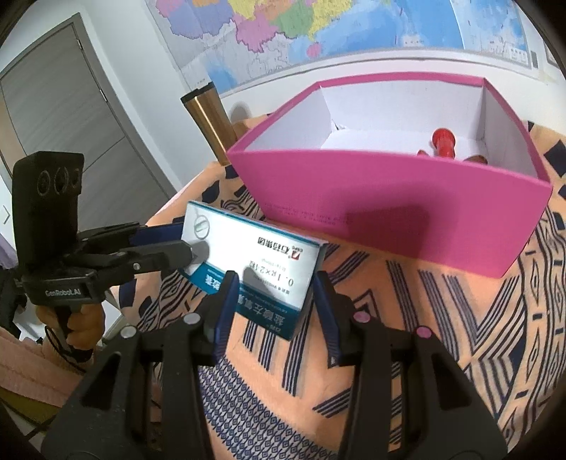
Can you tell how far the open pink box at (389, 199) is from the camera?
a. 4.1 cm b. 7.6 cm c. 13.8 cm

c

camera to the spot at pixel (370, 320) distance pls
a. 7.2 cm b. 4.1 cm

a

Which is the more distant of the spot at pixel (274, 40) and the spot at pixel (177, 331)?
a. the spot at pixel (274, 40) b. the spot at pixel (177, 331)

a

The spot at pixel (230, 55) or the spot at pixel (158, 332), which one's closer?
a. the spot at pixel (158, 332) b. the spot at pixel (230, 55)

a

Can you see whether the gold tumbler at (210, 120) or the spot at pixel (143, 366) is farther from the camera?
a. the spot at pixel (143, 366) b. the gold tumbler at (210, 120)

b

